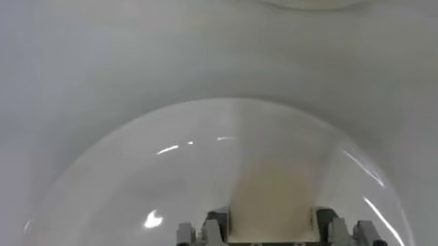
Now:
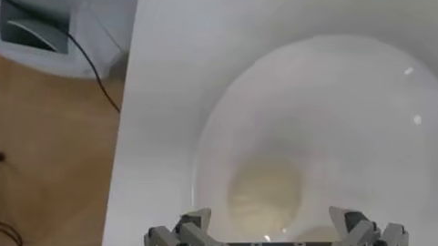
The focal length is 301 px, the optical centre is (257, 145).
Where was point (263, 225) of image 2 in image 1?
out of view
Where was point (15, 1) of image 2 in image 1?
out of view
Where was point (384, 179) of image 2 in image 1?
out of view
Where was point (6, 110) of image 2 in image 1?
out of view
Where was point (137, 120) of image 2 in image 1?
out of view
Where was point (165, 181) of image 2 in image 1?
out of view
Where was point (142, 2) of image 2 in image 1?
out of view
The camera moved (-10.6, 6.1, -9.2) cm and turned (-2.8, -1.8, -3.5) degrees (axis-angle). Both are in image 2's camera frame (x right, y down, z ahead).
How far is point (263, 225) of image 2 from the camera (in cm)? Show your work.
Match in image 1: out of view, so can't triangulate
Depth by eye ≈ 33.2 cm
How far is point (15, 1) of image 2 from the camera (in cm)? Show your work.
Match in image 1: out of view, so can't triangulate
Depth by eye ≈ 77.8 cm
